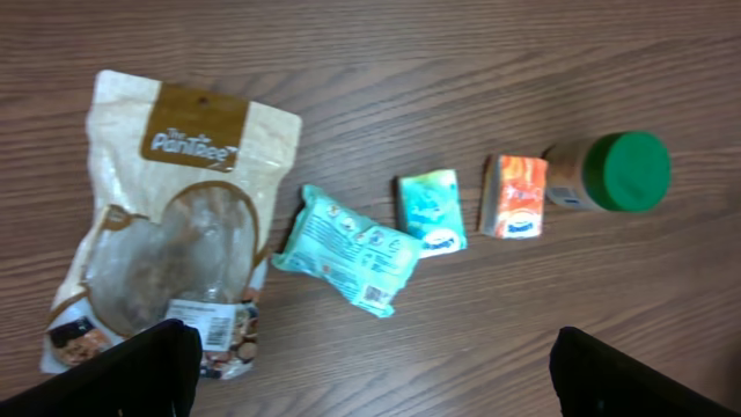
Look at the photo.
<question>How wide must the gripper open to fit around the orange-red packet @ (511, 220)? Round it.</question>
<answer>Around 5 cm</answer>
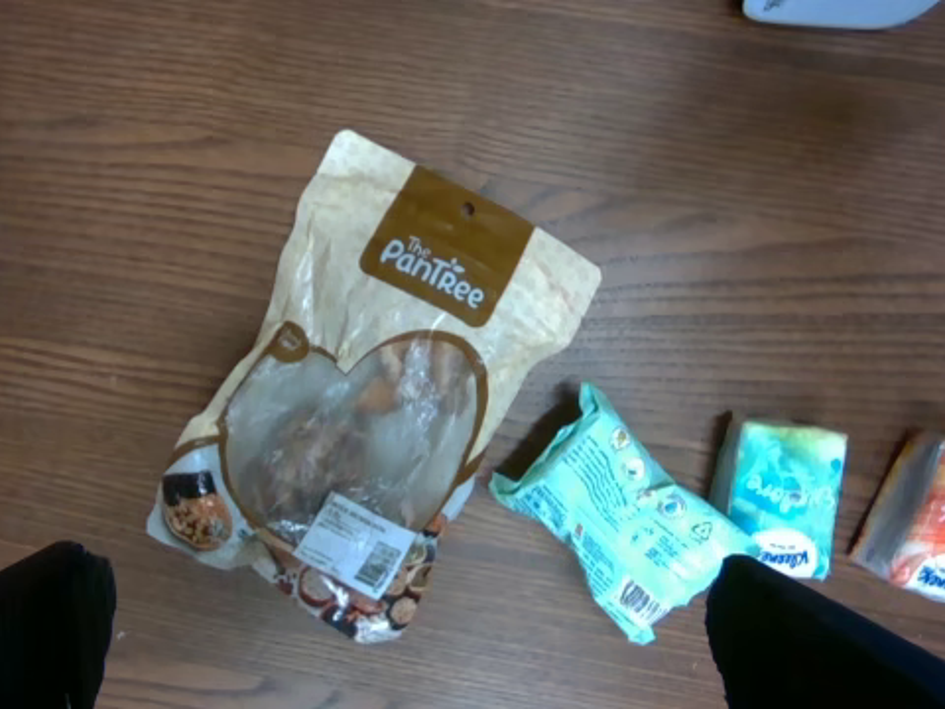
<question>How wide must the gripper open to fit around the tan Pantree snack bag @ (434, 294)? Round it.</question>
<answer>Around 13 cm</answer>
